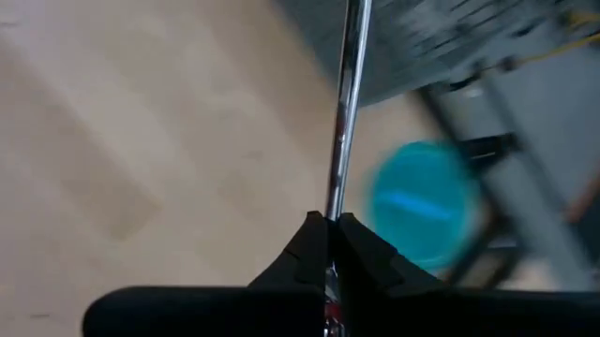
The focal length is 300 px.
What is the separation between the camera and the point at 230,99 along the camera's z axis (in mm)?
294

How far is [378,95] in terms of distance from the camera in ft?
0.95

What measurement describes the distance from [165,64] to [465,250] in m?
0.41

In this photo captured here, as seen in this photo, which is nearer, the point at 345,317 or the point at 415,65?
the point at 345,317

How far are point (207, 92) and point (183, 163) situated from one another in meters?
0.07

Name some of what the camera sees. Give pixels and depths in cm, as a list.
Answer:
- teal plate (418, 206): 36.6 cm

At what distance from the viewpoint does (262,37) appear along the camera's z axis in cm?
30.6

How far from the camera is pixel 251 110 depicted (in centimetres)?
30.2

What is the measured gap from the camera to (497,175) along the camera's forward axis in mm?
401

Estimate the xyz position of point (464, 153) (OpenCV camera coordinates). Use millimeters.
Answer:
(210, -22, 389)

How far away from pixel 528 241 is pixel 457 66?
0.33 metres

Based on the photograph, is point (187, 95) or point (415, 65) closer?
point (415, 65)

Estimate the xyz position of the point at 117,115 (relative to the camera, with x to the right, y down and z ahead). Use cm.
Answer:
(-16.0, -4.7, 26.2)

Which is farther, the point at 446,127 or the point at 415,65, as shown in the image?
the point at 446,127

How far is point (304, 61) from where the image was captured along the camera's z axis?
0.32 m

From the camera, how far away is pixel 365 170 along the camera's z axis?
13.53 inches

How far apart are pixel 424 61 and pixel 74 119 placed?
11.18 inches

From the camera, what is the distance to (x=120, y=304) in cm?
3.4
